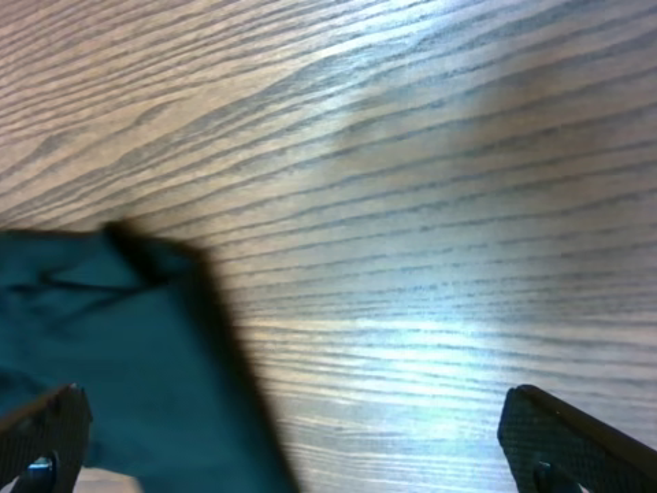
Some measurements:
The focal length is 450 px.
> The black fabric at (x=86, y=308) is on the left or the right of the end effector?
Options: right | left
left
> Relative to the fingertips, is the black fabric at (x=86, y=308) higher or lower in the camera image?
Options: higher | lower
higher
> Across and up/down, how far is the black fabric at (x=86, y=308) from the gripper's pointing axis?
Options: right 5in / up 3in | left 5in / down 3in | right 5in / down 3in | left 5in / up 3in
left 5in / down 3in
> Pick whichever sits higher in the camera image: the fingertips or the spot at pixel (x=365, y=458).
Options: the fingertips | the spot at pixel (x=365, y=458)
the fingertips
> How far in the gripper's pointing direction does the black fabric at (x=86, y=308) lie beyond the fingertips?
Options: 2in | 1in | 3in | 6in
6in
